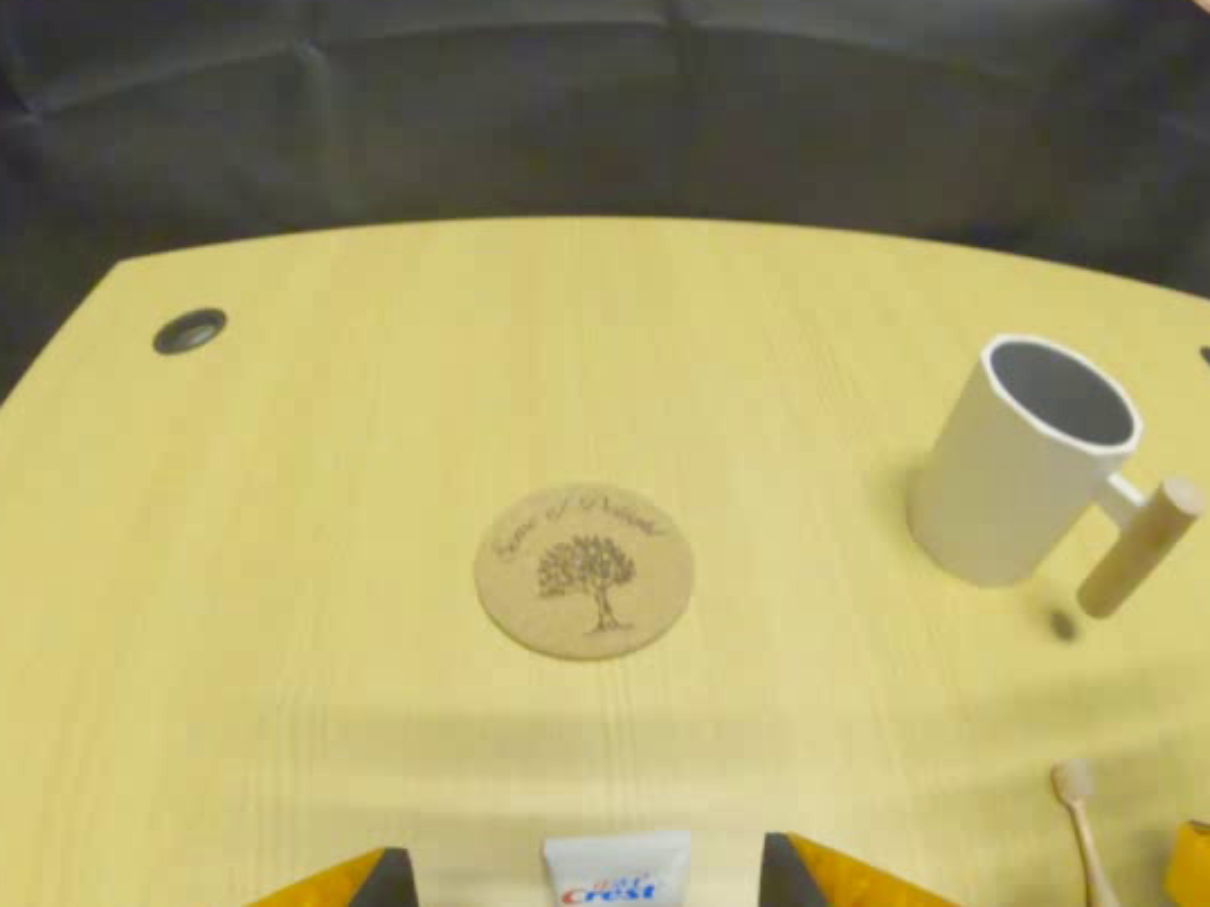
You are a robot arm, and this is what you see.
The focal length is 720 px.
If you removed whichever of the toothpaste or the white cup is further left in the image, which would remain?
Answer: the white cup
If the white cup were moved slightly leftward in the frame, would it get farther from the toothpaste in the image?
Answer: no
